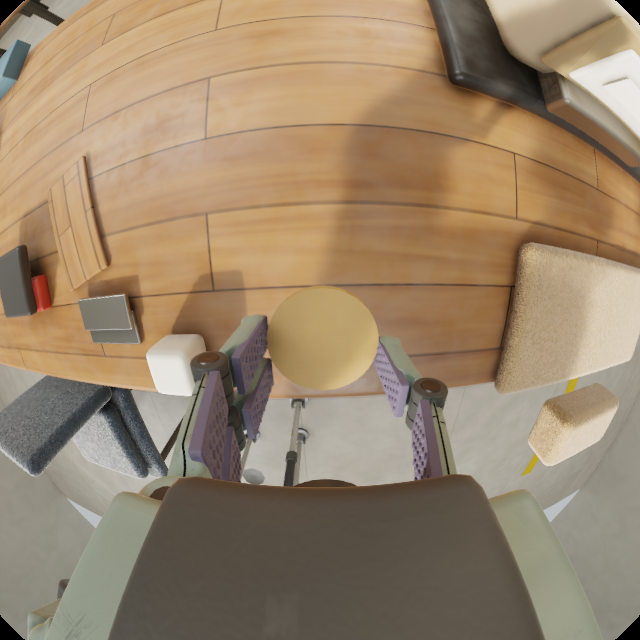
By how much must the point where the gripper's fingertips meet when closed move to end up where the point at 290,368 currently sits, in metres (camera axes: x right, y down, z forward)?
(-0.018, 0.004, 0.013)

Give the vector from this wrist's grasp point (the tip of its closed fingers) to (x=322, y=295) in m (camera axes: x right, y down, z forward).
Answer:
(0.000, -0.036, -0.001)

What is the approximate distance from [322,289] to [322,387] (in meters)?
0.057

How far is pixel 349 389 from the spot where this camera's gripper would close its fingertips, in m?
0.213

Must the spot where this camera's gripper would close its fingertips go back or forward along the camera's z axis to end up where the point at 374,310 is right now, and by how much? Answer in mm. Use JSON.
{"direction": "forward", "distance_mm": 163}

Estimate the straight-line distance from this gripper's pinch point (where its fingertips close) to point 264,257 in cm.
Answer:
18.1

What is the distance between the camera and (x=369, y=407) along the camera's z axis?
128.4cm

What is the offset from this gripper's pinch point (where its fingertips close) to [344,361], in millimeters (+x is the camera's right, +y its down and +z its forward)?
(12, -1, 12)

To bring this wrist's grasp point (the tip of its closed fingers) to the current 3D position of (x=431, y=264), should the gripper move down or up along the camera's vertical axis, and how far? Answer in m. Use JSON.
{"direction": "up", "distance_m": 0.087}

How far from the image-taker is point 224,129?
0.224 metres

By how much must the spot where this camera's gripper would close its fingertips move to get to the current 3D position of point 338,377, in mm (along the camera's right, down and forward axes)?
(9, 9, 15)

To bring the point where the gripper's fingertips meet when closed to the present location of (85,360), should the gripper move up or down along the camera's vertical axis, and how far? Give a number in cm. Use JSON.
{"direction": "down", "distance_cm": 4.7}

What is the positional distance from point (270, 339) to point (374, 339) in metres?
0.055

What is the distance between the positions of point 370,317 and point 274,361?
0.188 feet

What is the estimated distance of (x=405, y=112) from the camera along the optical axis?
0.711 feet

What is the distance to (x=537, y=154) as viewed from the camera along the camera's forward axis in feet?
0.717

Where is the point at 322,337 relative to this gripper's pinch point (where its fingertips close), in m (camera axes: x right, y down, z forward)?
(0.000, -0.014, 0.007)

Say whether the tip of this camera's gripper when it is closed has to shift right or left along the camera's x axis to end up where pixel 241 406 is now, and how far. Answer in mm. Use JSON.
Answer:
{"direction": "left", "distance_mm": 37}

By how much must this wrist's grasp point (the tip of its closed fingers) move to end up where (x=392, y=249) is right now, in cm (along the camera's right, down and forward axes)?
(7.7, -10.0, 14.0)

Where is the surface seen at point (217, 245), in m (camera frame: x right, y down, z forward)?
(-0.114, -0.083, 0.269)
